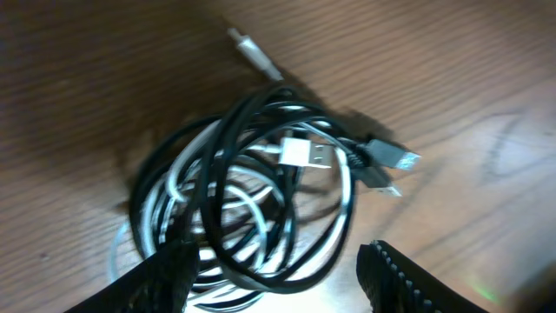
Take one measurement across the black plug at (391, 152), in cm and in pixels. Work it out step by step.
True span ≈ 1.3 cm
Endpoints: (385, 166), (395, 144)
Span in the image = sqrt((395 - 385)^2 + (166 - 144)^2) = 24 px
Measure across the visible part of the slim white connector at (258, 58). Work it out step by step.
True span ≈ 3.6 cm
Endpoints: (229, 28), (280, 80)
Span in the image = sqrt((280 - 229)^2 + (80 - 28)^2) = 73 px
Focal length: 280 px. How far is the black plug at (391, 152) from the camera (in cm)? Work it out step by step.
Depth = focal length * true span / span in the image = 280 * 1.3 / 24 = 15.2 cm
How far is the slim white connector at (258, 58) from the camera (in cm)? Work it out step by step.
Depth = focal length * true span / span in the image = 280 * 3.6 / 73 = 13.8 cm
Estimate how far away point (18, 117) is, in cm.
11.6
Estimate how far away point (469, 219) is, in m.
0.226
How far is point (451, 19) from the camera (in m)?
0.184
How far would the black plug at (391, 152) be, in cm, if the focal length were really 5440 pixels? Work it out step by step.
Depth = focal length * true span / span in the image = 5440 * 1.3 / 24 = 294.7 cm
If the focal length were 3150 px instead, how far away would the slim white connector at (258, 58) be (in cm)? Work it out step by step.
Depth = focal length * true span / span in the image = 3150 * 3.6 / 73 = 155.3 cm
